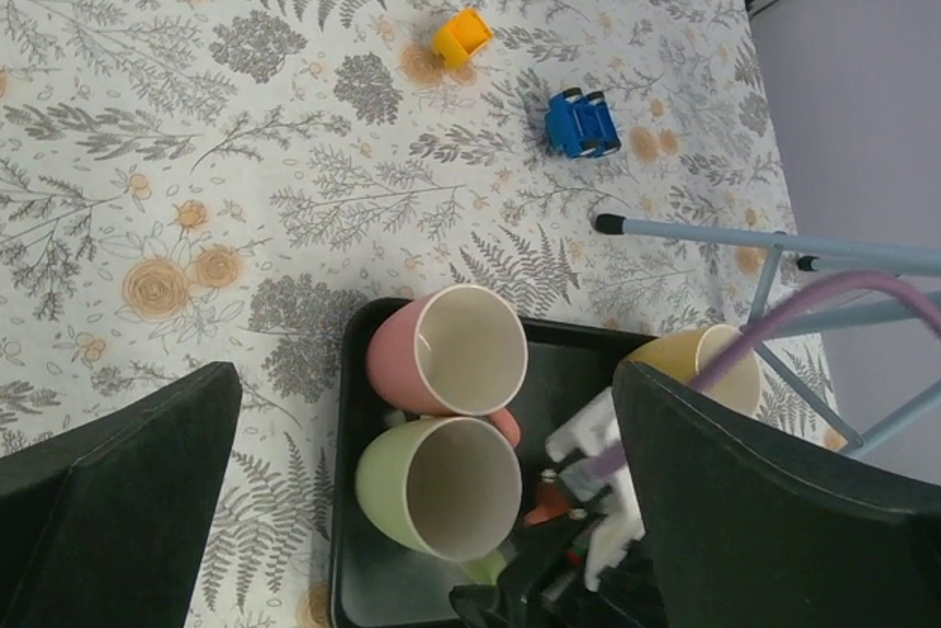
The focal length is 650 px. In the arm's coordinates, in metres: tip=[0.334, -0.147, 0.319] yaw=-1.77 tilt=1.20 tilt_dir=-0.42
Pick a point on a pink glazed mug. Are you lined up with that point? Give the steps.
Pink glazed mug: pixel (447, 353)
Spot straight below the gripper: (193, 423)
Error right in the image ≈ 0.162 m
Error up in the image ≈ 0.053 m
Image right, in the arm's axes = (cos(yaw), sin(yaw)) = (cos(-1.77), sin(-1.77)) = (-0.198, -0.980)
Image up, in the arm's axes = (-sin(yaw), cos(yaw)) = (0.980, -0.198)
Move = error right × image right + error up × image up = 0.162 × (-0.198, -0.980) + 0.053 × (0.980, -0.198) = (0.020, -0.169) m
Goal = tip + move = (0.334, -0.147) + (0.020, -0.169) = (0.354, -0.316) m
Length of the move = √(0.020² + (-0.169)²) = 0.170 m
Lined up (within 0.02 m)? 0.170 ≥ 0.02, so no
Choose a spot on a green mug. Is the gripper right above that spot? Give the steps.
Green mug: pixel (438, 467)
Spot straight below the gripper: (193, 423)
Error right in the image ≈ 0.157 m
Error up in the image ≈ -0.025 m
Image right, in the arm's axes = (cos(yaw), sin(yaw)) = (cos(-1.77), sin(-1.77)) = (-0.198, -0.980)
Image up, in the arm's axes = (-sin(yaw), cos(yaw)) = (0.980, -0.198)
Move = error right × image right + error up × image up = 0.157 × (-0.198, -0.980) + (-0.025) × (0.980, -0.198) = (-0.056, -0.149) m
Goal = tip + move = (0.334, -0.147) + (-0.056, -0.149) = (0.278, -0.296) m
Length of the move = √((-0.056)² + (-0.149)²) = 0.159 m
Lined up (within 0.02 m)? 0.159 ≥ 0.02, so no
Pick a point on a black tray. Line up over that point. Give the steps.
Black tray: pixel (390, 583)
Spot straight below the gripper: (193, 423)
Error right in the image ≈ 0.140 m
Error up in the image ≈ -0.104 m
Image right, in the arm's axes = (cos(yaw), sin(yaw)) = (cos(-1.77), sin(-1.77)) = (-0.198, -0.980)
Image up, in the arm's axes = (-sin(yaw), cos(yaw)) = (0.980, -0.198)
Move = error right × image right + error up × image up = 0.140 × (-0.198, -0.980) + (-0.104) × (0.980, -0.198) = (-0.130, -0.117) m
Goal = tip + move = (0.334, -0.147) + (-0.130, -0.117) = (0.204, -0.264) m
Length of the move = √((-0.130)² + (-0.117)²) = 0.175 m
Lined up before the move (within 0.02 m)? 0.175 ≥ 0.02, so no
